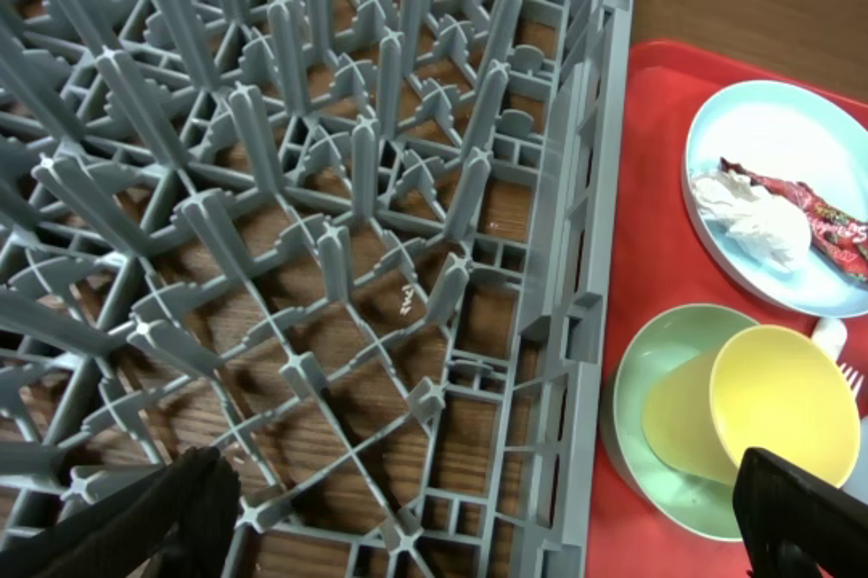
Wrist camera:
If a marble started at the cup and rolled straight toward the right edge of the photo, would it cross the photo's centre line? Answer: no
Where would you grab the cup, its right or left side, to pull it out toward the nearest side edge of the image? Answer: right
